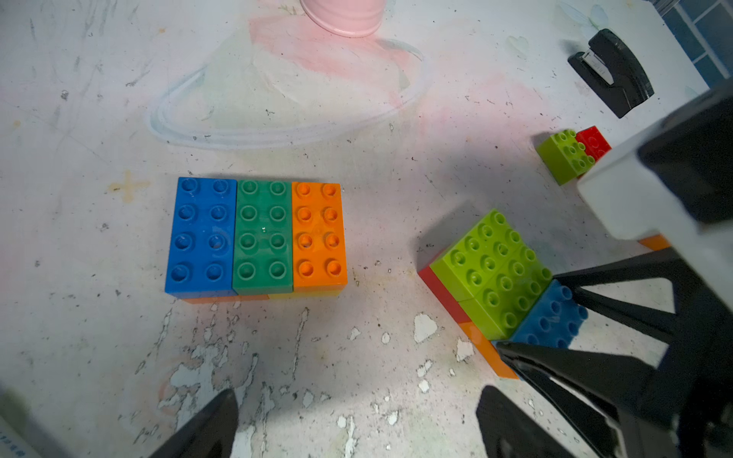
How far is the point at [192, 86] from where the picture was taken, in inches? 8.4 inches
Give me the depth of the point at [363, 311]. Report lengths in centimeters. 18.8 centimeters
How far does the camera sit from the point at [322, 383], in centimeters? 16.8 centimeters
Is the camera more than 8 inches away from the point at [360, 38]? yes
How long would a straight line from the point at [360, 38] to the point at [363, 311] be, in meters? 0.267 meters
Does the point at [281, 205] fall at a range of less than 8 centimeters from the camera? no
